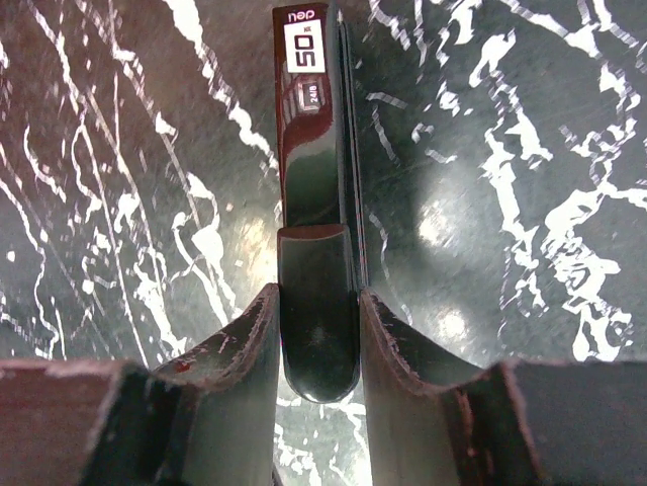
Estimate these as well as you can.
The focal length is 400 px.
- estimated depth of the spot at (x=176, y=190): 20cm
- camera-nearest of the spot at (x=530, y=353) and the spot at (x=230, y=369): the spot at (x=230, y=369)
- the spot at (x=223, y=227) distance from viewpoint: 20cm
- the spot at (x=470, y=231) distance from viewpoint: 18cm
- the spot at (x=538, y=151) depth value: 17cm
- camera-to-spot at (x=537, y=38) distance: 16cm
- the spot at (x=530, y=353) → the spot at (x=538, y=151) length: 10cm
